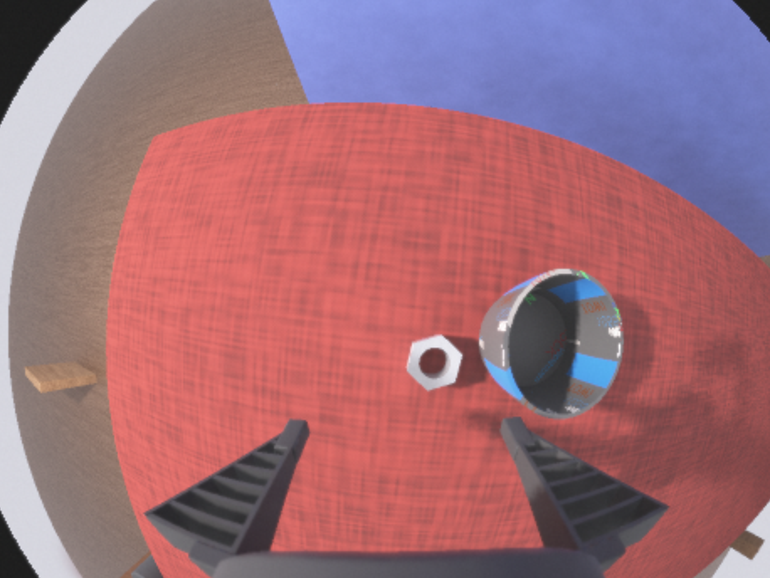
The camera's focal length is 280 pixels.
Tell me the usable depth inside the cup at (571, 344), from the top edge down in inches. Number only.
1.8

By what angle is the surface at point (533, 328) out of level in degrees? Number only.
0

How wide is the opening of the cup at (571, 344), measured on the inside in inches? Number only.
2.5

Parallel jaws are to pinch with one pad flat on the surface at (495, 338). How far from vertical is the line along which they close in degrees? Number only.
88

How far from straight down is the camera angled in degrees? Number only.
8

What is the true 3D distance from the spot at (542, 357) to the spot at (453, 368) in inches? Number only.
2.3

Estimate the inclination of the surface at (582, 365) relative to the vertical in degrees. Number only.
5

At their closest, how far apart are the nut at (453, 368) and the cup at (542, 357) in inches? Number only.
0.4

